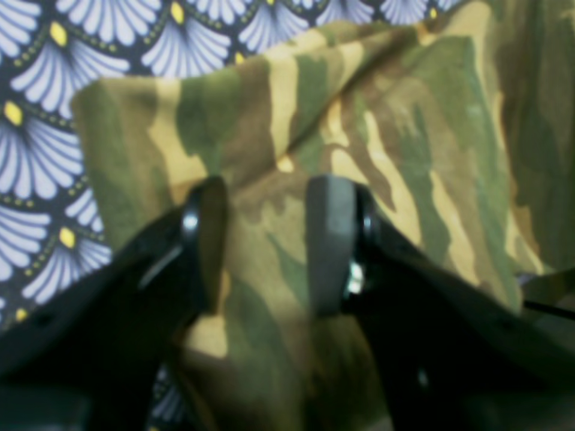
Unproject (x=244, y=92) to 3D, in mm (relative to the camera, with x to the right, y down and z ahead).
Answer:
(-13, -37, 98)

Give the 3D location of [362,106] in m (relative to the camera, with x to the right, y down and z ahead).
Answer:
(0.026, -0.038, 0.116)

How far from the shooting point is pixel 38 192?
0.09 m

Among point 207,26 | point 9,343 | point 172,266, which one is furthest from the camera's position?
point 207,26

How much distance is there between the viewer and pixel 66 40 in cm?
8.7

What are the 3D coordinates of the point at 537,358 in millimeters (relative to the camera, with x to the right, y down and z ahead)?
(41, 23, 54)

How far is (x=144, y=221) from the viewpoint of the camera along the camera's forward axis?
3.52 inches

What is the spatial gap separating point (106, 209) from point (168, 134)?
0.090 ft

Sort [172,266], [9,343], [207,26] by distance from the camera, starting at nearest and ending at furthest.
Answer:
1. [9,343]
2. [172,266]
3. [207,26]

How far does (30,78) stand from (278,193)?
7.6 centimetres

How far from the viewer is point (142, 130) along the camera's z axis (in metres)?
0.09

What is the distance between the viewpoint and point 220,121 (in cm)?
9.7

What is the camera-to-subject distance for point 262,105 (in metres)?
0.10

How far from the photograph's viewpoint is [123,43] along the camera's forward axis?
0.09 m

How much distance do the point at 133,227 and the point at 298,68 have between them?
0.07 meters

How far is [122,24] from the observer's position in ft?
0.31

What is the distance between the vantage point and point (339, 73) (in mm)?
108

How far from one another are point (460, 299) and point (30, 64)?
0.12 meters

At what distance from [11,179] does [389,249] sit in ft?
0.33

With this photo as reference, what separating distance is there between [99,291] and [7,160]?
0.05 metres

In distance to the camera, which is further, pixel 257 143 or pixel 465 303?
pixel 257 143

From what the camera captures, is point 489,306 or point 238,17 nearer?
point 489,306
